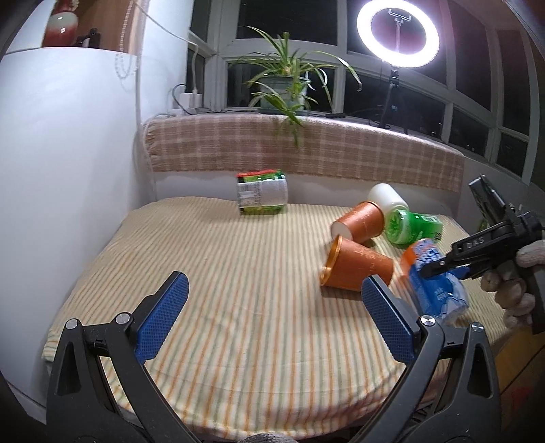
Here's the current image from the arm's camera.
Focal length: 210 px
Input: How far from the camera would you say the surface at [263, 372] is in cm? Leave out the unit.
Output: 16.1
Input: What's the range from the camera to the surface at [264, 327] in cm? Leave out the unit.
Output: 21.1
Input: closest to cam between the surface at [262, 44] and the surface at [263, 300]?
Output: surface at [263, 300]
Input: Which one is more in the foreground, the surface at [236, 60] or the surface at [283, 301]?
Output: surface at [283, 301]
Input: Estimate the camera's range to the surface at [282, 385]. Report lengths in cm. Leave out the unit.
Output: 14.9
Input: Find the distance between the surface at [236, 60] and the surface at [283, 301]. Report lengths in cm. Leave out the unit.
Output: 123.6
